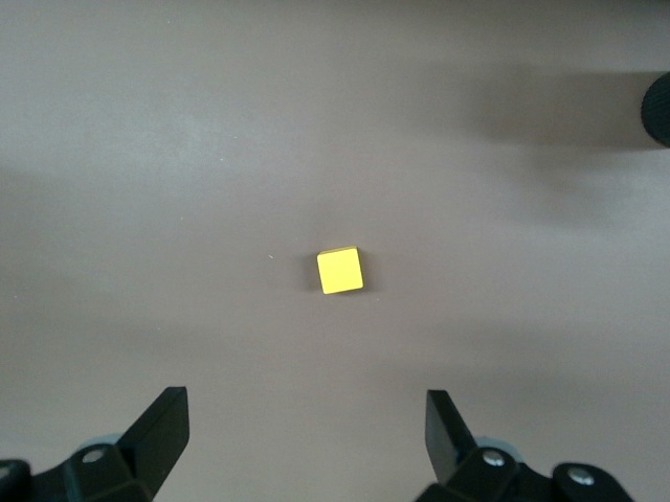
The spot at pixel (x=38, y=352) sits 0.573 m from the camera.
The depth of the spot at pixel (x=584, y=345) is 0.541 m.
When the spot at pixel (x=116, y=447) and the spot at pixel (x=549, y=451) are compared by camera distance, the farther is the spot at pixel (x=549, y=451).
